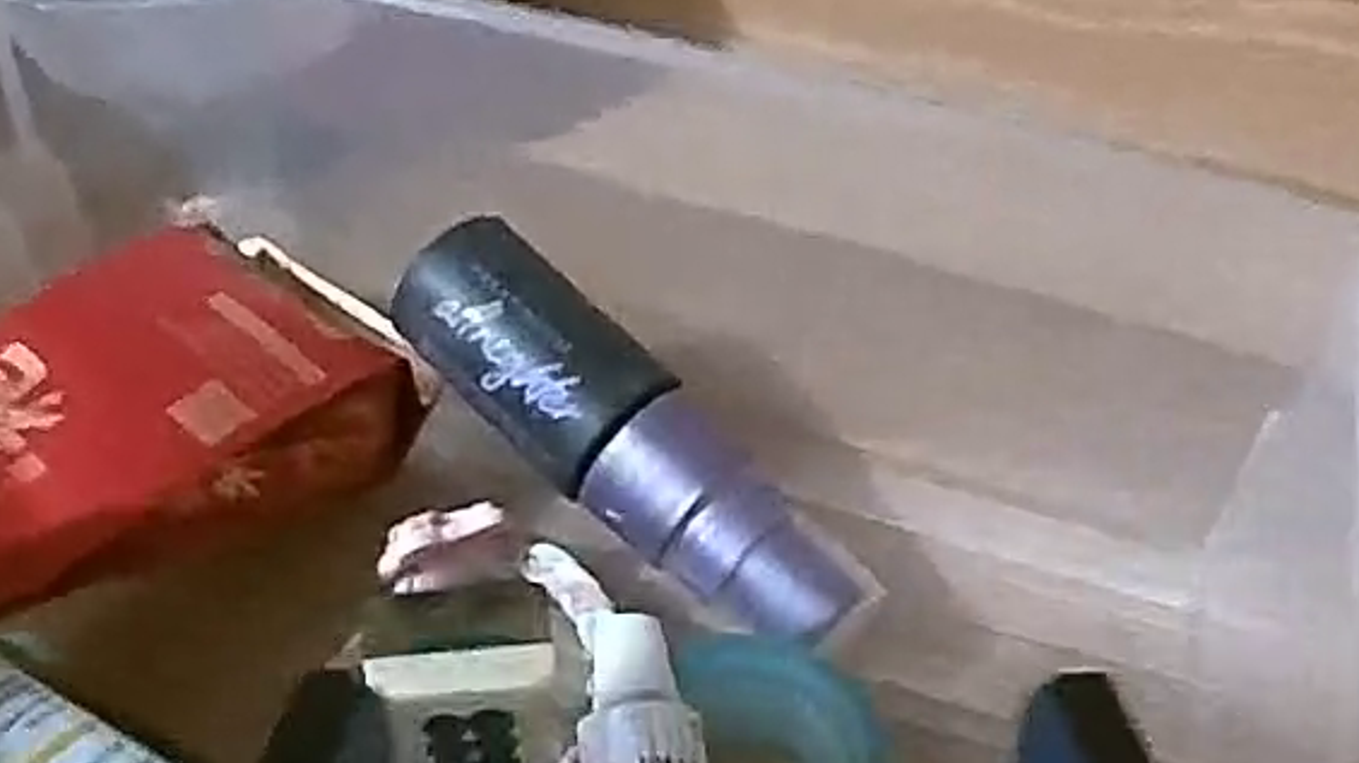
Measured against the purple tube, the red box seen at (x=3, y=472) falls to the left in the image.
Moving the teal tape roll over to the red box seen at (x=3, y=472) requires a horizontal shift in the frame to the left.
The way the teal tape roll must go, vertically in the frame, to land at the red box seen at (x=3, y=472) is up.
